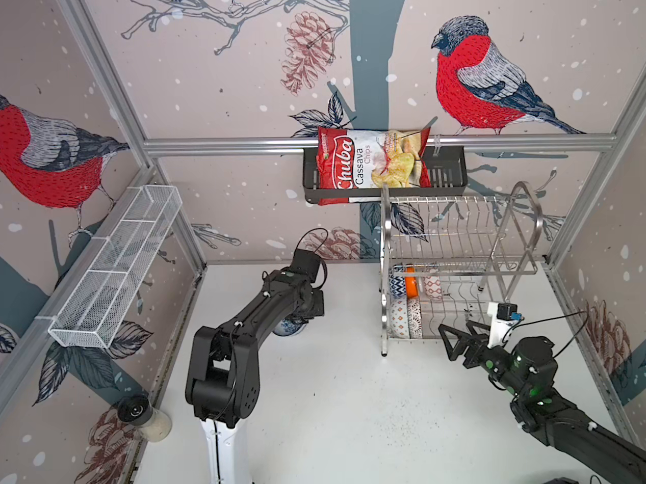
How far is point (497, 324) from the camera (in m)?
0.727
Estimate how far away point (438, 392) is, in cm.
94.2
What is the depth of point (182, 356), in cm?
103.6
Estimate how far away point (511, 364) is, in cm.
67.2
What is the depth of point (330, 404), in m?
0.917
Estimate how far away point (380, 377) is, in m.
0.969
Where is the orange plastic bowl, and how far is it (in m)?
(412, 289), 1.013 m
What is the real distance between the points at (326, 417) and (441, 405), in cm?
28.6
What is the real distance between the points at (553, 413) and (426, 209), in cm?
71.1
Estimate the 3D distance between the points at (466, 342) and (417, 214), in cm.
56.8
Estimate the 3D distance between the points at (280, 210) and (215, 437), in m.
0.756
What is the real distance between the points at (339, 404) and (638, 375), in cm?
73.8
